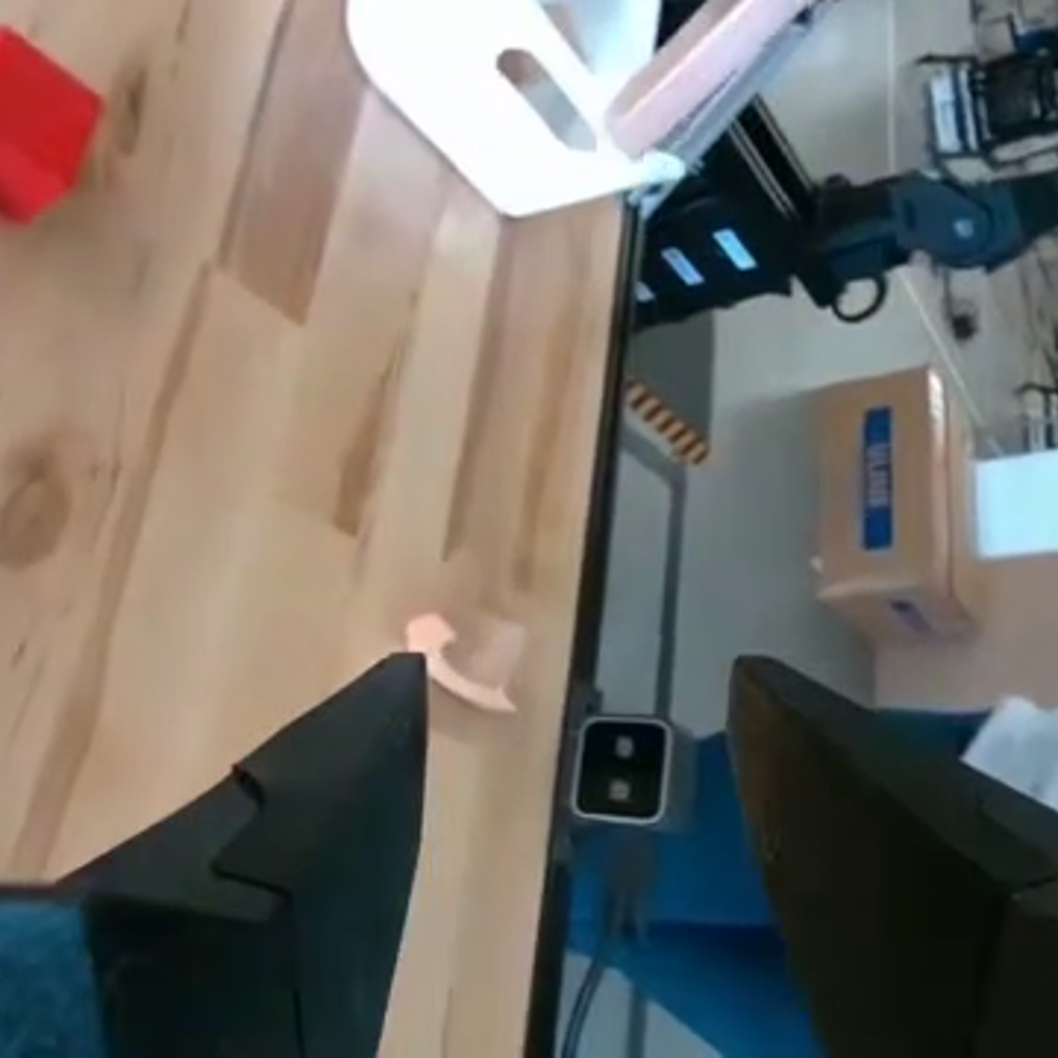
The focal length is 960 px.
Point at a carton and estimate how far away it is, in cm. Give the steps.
Location: (897, 530)
Edge pixels: (882, 377), (905, 640)
Apparent size = √((905 - 882)² + (640 - 377)²) = 264 px
Real size ≈ 93.5 cm
Depth = focal length · real size / apparent size = 960 · 93.5 / 264 = 340.0 cm
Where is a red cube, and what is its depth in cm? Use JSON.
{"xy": [16, 113], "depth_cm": 23.5}
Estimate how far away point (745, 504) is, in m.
2.895
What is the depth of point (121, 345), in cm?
28.3
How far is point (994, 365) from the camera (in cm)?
468.0
